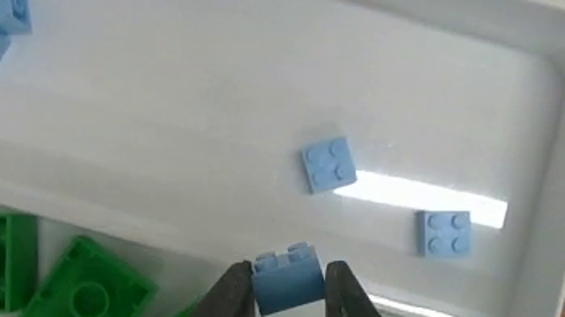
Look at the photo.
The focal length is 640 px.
If the goal is to get the tiny light blue plastic lego at pixel (445, 230) farther from the photo's vertical midline, should I tap its right or left side?

left

If the stray light blue brick at pixel (330, 169) were spun around to face directly toward the tiny light blue plastic lego at pixel (445, 230), which side of the picture would it be facing, right or left?

right

